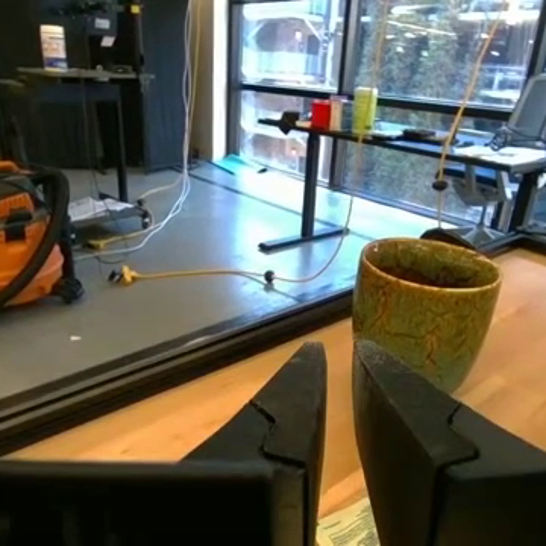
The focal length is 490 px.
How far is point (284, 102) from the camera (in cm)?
485.3
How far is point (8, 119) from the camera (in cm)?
304.7
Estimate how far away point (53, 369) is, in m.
1.904
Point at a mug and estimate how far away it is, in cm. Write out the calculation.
Location: (426, 308)
Edges: (357, 279), (487, 331)
Span in pixels = sqrt((487 - 357)^2 + (331 - 279)^2) = 140 px
Physical span: about 9.5 cm
Depth = focal length * physical span / span in pixels = 490 * 9.5 / 140 = 33.2 cm
